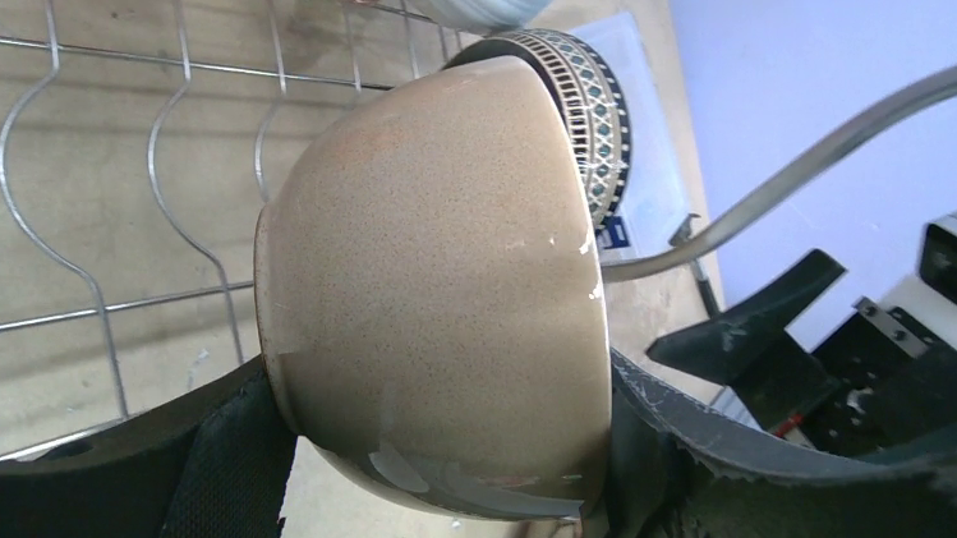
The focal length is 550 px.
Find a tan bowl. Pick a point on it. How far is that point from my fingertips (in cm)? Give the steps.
Where the fingertips would meet: pixel (445, 341), depth: about 14.8 cm
Tan bowl: pixel (431, 303), depth: about 9.6 cm
Forward = object depth - fingertip depth = 9.6 - 14.8 = -5.2 cm
Right of the fingertips: about 0.0 cm
Down from the fingertips: about -1.5 cm
Distance = sqrt(forward^2 + right^2 + down^2) = sqrt((-5.2)^2 + 0.0^2 + (-1.5)^2) = 5.4 cm
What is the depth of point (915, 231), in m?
0.60
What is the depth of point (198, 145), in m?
0.24
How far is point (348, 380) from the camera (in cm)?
10.0
